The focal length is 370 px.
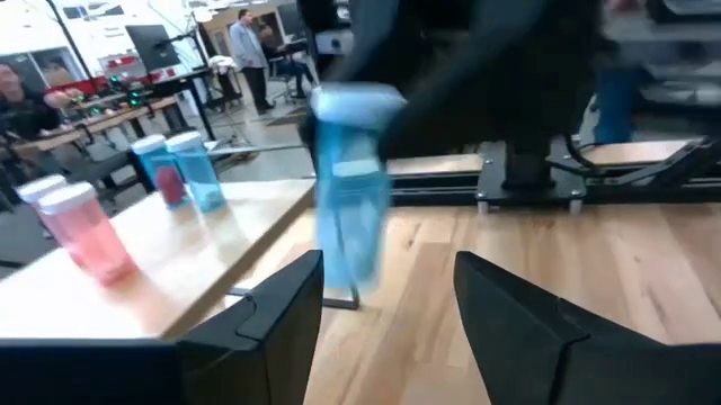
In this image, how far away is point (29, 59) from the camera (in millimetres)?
3602

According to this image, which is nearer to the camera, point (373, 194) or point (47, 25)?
point (373, 194)

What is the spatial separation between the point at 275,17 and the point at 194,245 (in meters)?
5.306

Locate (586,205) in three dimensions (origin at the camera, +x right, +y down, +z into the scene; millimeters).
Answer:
(271, 0, 439)

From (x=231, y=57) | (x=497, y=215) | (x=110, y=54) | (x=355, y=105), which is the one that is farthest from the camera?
(x=231, y=57)

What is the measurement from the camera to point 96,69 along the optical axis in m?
3.886

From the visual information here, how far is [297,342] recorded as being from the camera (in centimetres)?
7.4

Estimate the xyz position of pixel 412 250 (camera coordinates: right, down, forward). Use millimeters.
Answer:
(60, 54, 440)

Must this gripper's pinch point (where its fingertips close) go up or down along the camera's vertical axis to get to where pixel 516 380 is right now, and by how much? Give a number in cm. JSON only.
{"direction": "down", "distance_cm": 1.7}

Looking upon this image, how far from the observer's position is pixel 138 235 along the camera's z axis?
0.288m

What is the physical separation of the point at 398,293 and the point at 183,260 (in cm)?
21.7

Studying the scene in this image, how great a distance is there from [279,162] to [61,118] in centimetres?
174.1

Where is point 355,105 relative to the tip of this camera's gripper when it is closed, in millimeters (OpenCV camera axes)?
(-12, -50, 4)

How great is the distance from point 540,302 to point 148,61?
4.132m

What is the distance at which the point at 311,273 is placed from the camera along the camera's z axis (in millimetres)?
86

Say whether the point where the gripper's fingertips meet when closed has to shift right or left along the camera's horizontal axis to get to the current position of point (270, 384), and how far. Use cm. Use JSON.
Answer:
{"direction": "left", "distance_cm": 2.5}

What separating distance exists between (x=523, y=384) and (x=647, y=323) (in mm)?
289

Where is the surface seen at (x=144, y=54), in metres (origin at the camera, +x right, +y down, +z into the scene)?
(-2.028, -1.406, 3.362)

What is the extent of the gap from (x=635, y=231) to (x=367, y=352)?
0.306 metres

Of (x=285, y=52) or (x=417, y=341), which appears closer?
(x=417, y=341)

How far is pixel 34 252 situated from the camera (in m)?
2.742

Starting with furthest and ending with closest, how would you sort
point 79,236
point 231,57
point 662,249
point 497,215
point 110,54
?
point 231,57
point 110,54
point 497,215
point 662,249
point 79,236

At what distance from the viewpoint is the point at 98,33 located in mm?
3916

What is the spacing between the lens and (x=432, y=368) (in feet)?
0.957

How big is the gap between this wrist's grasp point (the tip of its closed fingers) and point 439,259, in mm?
315

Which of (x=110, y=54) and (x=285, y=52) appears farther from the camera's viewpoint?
(x=285, y=52)

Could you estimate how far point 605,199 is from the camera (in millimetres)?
429
